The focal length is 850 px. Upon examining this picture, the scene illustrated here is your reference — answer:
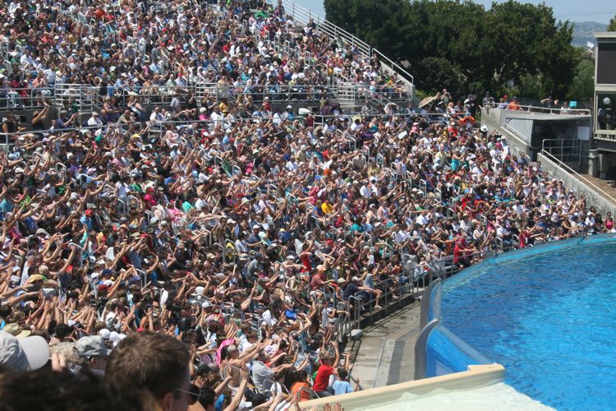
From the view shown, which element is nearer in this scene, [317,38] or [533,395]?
[533,395]

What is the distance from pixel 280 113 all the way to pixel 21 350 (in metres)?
20.7

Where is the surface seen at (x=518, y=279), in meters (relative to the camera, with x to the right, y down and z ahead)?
(4.53, 1.60, 18.27)

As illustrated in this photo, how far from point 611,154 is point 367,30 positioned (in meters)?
21.2

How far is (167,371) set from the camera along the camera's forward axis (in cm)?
256

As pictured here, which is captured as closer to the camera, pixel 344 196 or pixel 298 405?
pixel 298 405

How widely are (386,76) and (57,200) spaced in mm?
17216

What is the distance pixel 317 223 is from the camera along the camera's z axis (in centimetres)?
1703

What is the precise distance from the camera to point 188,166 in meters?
16.3

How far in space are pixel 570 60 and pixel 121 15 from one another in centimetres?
2892

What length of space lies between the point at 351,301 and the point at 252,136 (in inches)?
226

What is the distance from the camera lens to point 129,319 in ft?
29.8

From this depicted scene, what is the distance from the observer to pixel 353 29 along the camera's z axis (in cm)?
5069

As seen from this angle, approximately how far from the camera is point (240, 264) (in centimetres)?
1384

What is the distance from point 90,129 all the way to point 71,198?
14.6 ft

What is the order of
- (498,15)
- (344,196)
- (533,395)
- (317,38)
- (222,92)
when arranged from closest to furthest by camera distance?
1. (533,395)
2. (344,196)
3. (222,92)
4. (317,38)
5. (498,15)

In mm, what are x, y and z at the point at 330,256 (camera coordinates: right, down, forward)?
(409, 915, 15375)

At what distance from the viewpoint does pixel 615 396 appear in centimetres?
1136

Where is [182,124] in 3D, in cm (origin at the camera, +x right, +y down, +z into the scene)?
(-282, -182, 1909)

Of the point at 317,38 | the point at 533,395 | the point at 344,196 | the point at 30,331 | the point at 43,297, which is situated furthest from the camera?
the point at 317,38

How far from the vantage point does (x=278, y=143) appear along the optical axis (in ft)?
64.9

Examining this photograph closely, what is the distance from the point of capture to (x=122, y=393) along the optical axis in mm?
1614
